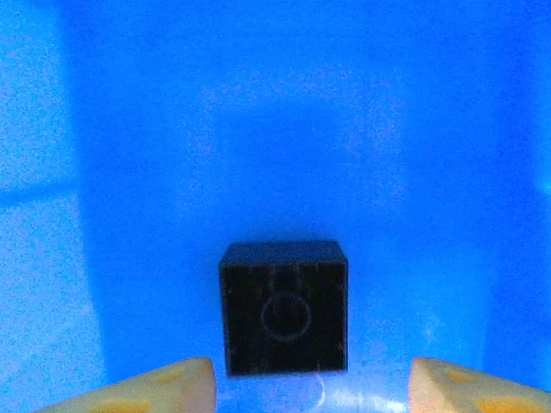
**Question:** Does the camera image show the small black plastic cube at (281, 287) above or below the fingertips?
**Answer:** above

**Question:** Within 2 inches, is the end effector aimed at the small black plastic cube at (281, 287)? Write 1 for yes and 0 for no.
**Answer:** 1

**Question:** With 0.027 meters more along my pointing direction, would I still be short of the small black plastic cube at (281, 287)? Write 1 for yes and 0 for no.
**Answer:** 0

